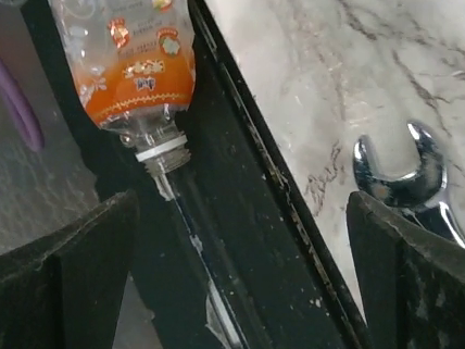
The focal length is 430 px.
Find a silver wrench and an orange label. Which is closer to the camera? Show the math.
Silver wrench: at (419, 192), depth ≈ 19.4 cm
Orange label: at (159, 77), depth ≈ 21.5 cm
Compare the depths: 19.4 < 21.5
Closer to the camera: silver wrench
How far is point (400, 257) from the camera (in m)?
0.093
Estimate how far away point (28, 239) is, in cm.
33.9
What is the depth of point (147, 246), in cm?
28.1
